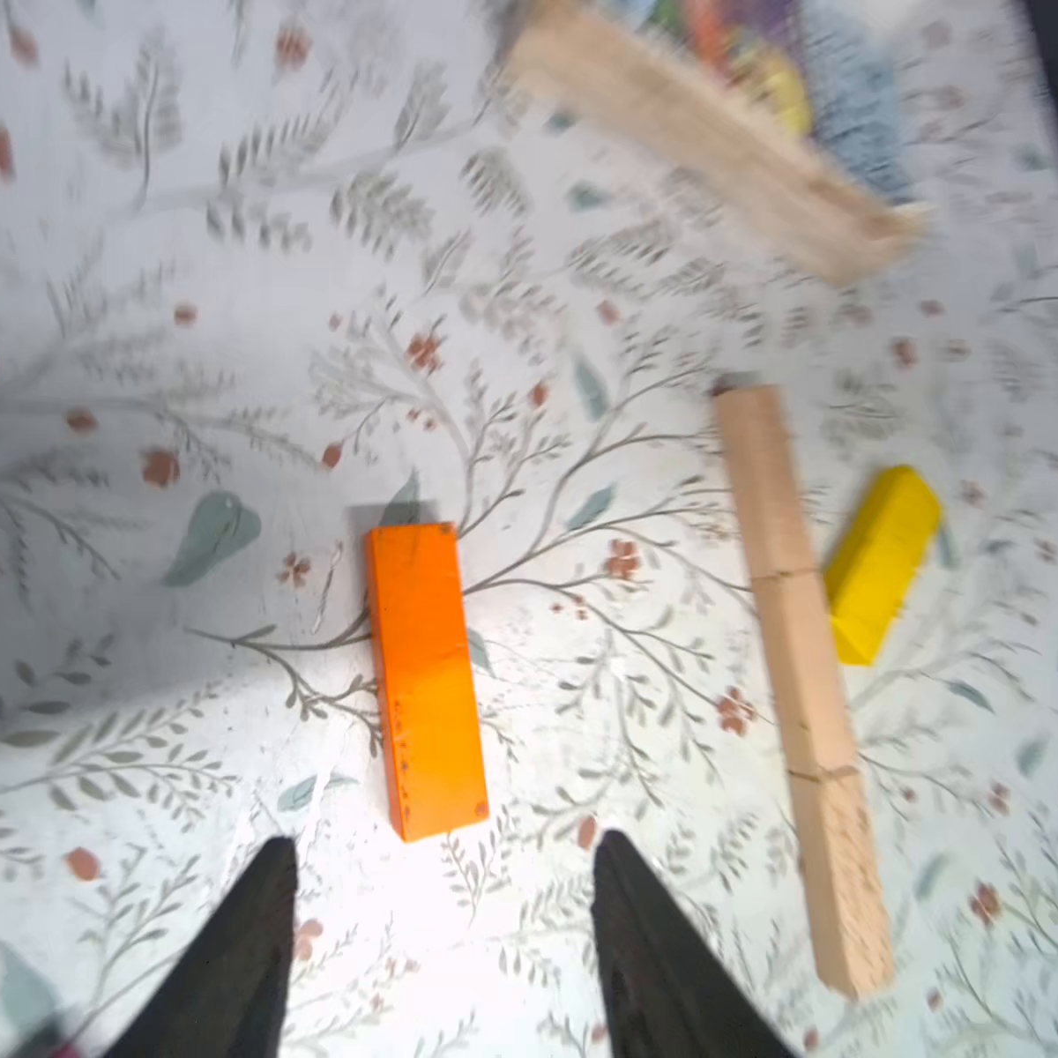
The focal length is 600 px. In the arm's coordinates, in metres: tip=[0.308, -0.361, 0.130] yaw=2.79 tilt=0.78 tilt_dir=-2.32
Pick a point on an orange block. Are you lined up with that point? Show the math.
Orange block: pixel (433, 740)
Spot straight below the gripper: (327, 776)
Error right in the picture ≈ 0.027 m
Error up in the picture ≈ 0.011 m
Picture right, in the arm's axes = (cos(yaw), sin(yaw)) = (cos(2.79), sin(2.79)) = (-0.939, 0.344)
Picture up, in the arm's axes = (-sin(yaw), cos(yaw)) = (-0.344, -0.939)
Move = error right × picture right + error up × picture up = 0.027 × (-0.939, 0.344) + 0.011 × (-0.344, -0.939) = (-0.029, -0.001) m
Target = tip + move = (0.308, -0.361) + (-0.029, -0.001) = (0.279, -0.362) m
Distance to move = √((-0.029)² + (-0.001)²) = 0.029 m
Lined up (within 0.02 m)? 0.029 ≥ 0.02, so no
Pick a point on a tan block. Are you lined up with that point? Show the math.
Tan block: pixel (832, 821)
Spot straight below the gripper: (327, 776)
Error right in the picture ≈ 0.192 m
Error up in the picture ≈ -0.023 m
Picture right, in the arm's axes = (cos(yaw), sin(yaw)) = (cos(2.79), sin(2.79)) = (-0.939, 0.344)
Picture up, in the arm's axes = (-sin(yaw), cos(yaw)) = (-0.344, -0.939)
Move = error right × picture right + error up × picture up = 0.192 × (-0.939, 0.344) + (-0.023) × (-0.344, -0.939) = (-0.172, 0.088) m
Target = tip + move = (0.308, -0.361) + (-0.172, 0.088) = (0.136, -0.273) m
Distance to move = √((-0.172)² + 0.088²) = 0.193 m
Lined up (within 0.02 m)? 0.193 ≥ 0.02, so no
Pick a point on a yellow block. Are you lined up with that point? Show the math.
Yellow block: pixel (868, 578)
Spot straight below the gripper: (327, 776)
Error right in the picture ≈ 0.222 m
Error up in the picture ≈ 0.065 m
Picture right, in the arm's axes = (cos(yaw), sin(yaw)) = (cos(2.79), sin(2.79)) = (-0.939, 0.344)
Picture up, in the arm's axes = (-sin(yaw), cos(yaw)) = (-0.344, -0.939)
Move = error right × picture right + error up × picture up = 0.222 × (-0.939, 0.344) + 0.065 × (-0.344, -0.939) = (-0.231, 0.015) m
Target = tip + move = (0.308, -0.361) + (-0.231, 0.015) = (0.077, -0.346) m
Distance to move = √((-0.231)² + 0.015²) = 0.231 m
Lined up (within 0.02 m)? 0.231 ≥ 0.02, so no
